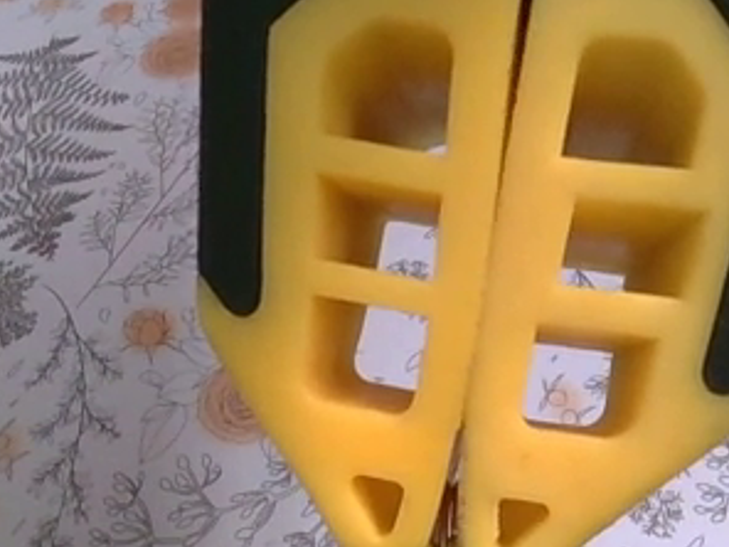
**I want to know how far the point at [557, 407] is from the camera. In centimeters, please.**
about 33.0 cm

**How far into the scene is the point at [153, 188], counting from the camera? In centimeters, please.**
about 43.3 cm

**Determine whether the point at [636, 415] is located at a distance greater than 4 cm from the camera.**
yes

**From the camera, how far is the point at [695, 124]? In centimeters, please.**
about 7.8 cm

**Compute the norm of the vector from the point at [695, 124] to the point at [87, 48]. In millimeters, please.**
about 476 mm

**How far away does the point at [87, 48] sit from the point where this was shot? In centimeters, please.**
about 51.0 cm

